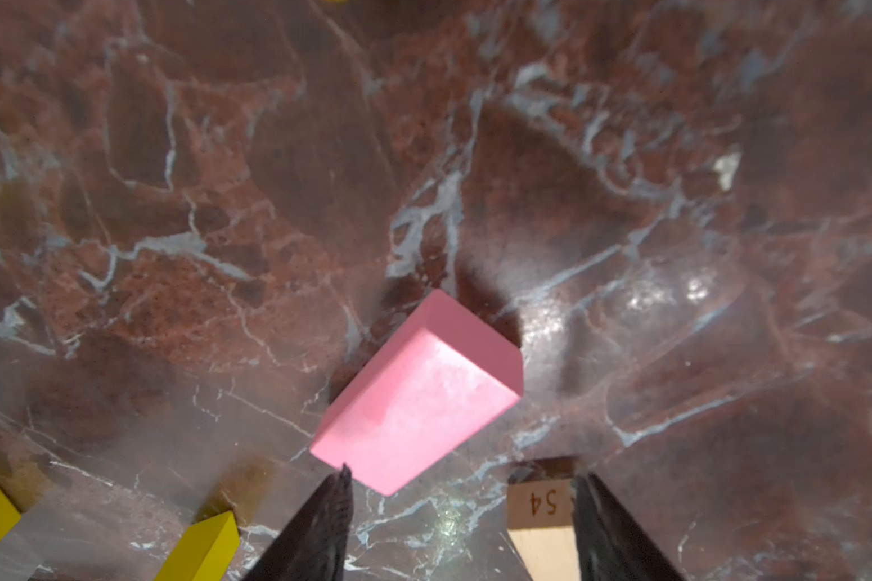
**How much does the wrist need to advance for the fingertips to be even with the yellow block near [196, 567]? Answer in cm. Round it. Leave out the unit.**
2

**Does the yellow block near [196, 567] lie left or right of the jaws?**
left

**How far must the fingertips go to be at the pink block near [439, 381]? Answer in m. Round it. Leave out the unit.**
0.03

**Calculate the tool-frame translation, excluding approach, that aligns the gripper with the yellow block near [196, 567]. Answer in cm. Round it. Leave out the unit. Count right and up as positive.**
[-11, -8]

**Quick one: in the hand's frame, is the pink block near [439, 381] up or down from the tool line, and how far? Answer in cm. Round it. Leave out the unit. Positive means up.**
3

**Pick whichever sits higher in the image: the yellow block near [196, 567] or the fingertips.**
the fingertips

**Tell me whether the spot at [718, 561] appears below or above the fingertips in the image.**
below

